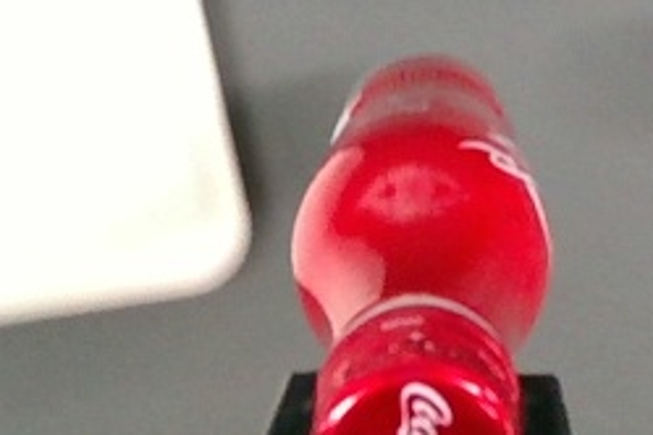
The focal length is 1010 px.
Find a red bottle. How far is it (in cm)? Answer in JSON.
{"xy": [418, 234], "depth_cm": 16.6}
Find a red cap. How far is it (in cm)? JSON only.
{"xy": [418, 386], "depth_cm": 12.2}
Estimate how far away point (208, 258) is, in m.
0.46
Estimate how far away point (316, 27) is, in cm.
43.6
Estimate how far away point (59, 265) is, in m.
0.45
